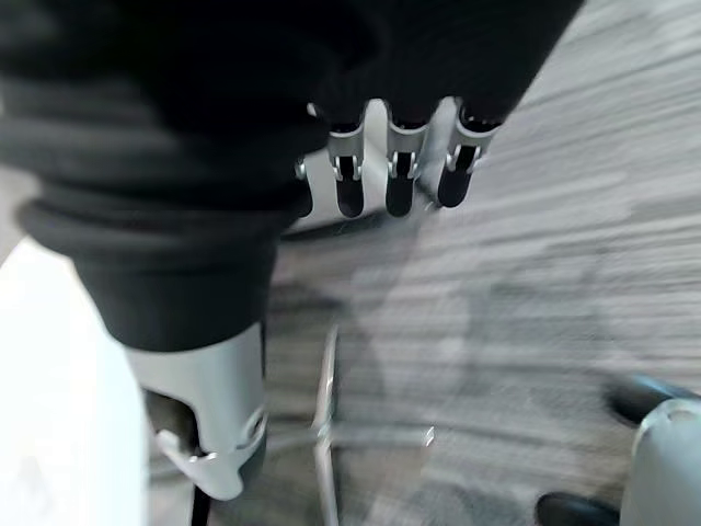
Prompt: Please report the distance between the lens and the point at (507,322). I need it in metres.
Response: 0.555

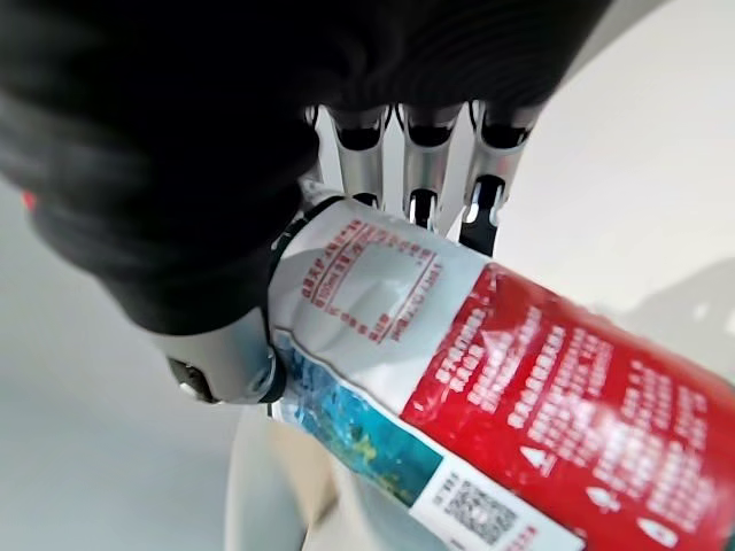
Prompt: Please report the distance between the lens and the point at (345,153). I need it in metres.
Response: 0.117

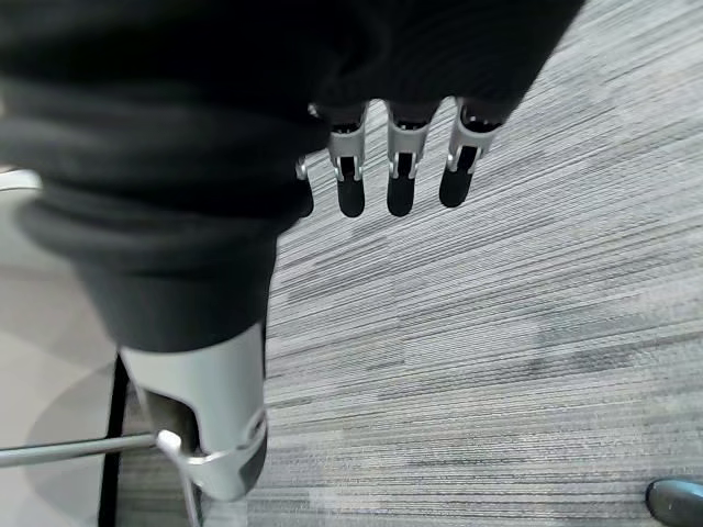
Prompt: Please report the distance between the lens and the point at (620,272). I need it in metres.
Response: 0.476

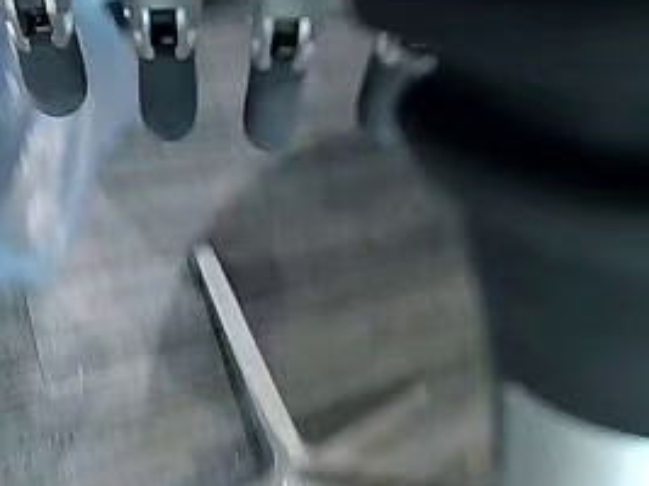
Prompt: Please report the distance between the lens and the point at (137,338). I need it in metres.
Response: 0.636

